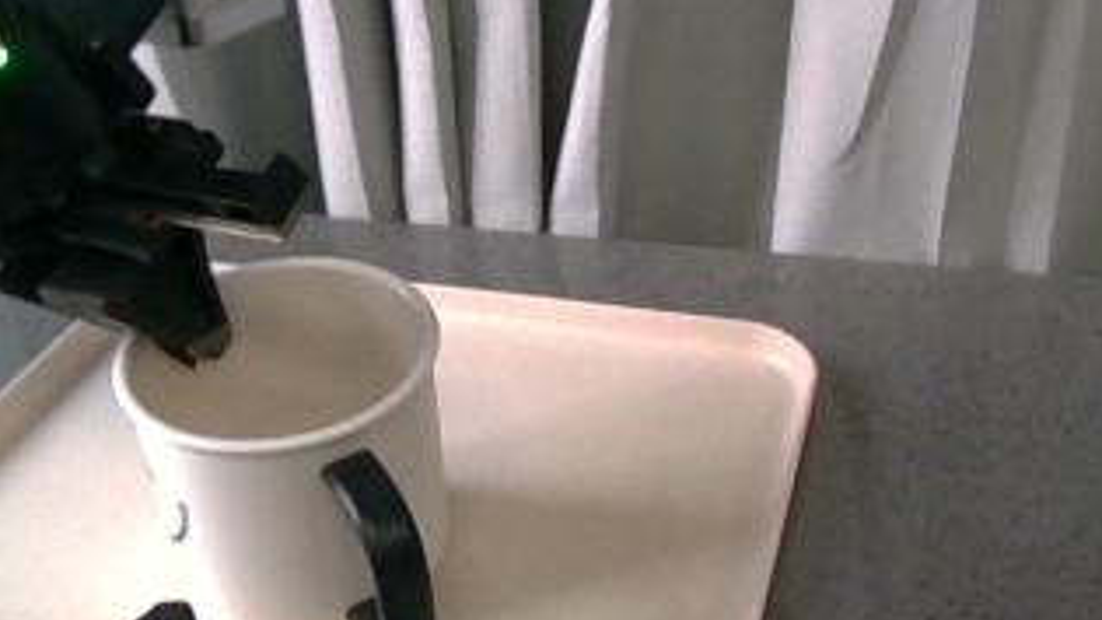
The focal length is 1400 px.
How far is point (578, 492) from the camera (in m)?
0.495
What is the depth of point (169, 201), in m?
0.359
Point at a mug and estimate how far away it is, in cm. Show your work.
Position in the image: (292, 446)
Edges: (148, 465), (438, 452)
Span in pixels = √((438 - 148)² + (465 - 452)²) = 290 px
Real span ≈ 8.2 cm
Depth = focal length · real span / span in pixels = 1400 · 8.2 / 290 = 39.6 cm
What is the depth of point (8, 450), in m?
0.515
